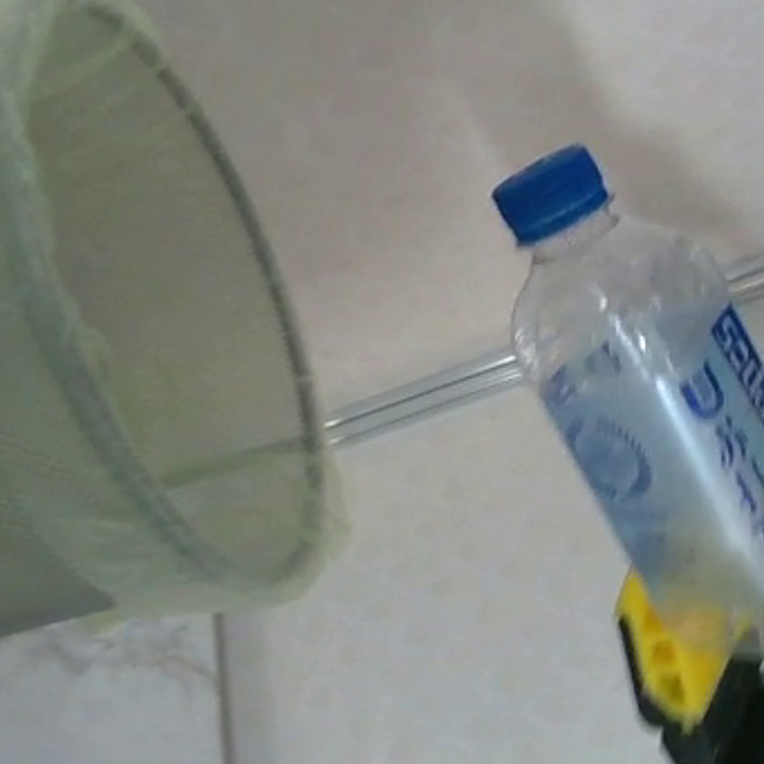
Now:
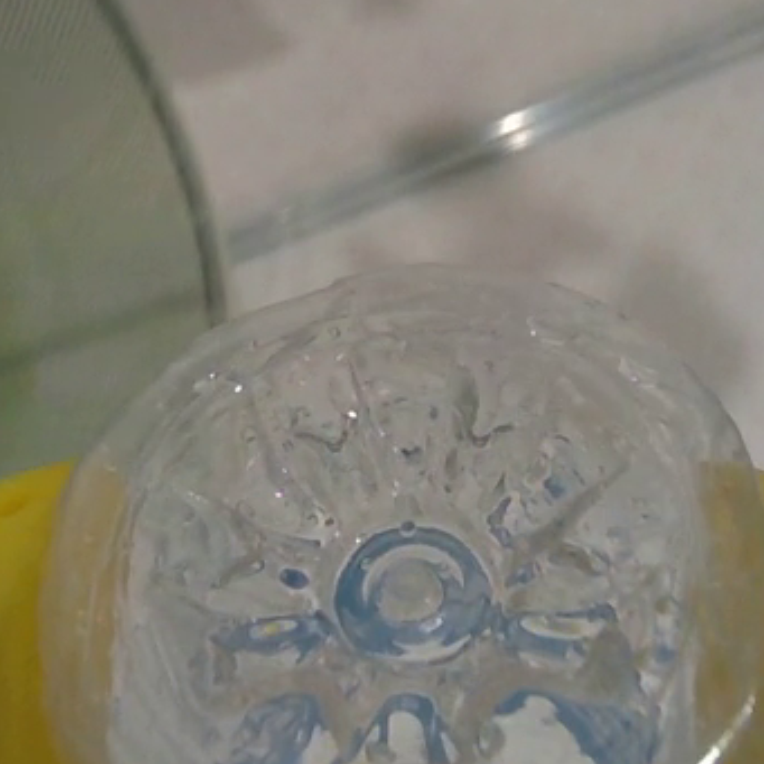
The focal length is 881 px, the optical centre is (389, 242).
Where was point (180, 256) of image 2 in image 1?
[285, 411]
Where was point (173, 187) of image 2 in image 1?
[283, 356]
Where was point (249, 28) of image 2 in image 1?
[326, 247]
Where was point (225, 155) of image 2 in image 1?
hidden
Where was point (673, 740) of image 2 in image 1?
moved
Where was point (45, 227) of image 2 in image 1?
[177, 383]
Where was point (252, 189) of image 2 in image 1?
hidden
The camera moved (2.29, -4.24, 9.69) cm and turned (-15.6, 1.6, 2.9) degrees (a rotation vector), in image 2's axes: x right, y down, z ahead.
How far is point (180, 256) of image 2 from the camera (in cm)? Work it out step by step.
Match in image 1: (285, 411)
Lens distortion: small
With the camera's turn undone = (285, 411) rotated by (15.6, -1.6, -2.9) degrees = (264, 175)
Disparity in x = 264 - 180 = 84 px
Pixels from centre = 264 - 389 = -125 px
Depth = (focal length · move right - pixels from centre · move ahead) / disparity = (881 · 2.29 - (-125) · 9.69) / 84 = (2017.49 - (-1211.25)) / 84 = 3228.74 / 84 = 38.4 cm
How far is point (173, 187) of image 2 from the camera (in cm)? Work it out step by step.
Match in image 1: (283, 356)
Lens distortion: small
With the camera's turn undone = (283, 356) rotated by (15.6, -1.6, -2.9) degrees = (257, 121)
Disparity in x = 257 - 173 = 84 px
Pixels from centre = 257 - 389 = -132 px
Depth = (focal length · move right - pixels from centre · move ahead) / disparity = (881 · 2.29 - (-132) · 9.69) / 84 = (2017.49 - (-1279.08)) / 84 = 3296.57 / 84 = 39.2 cm
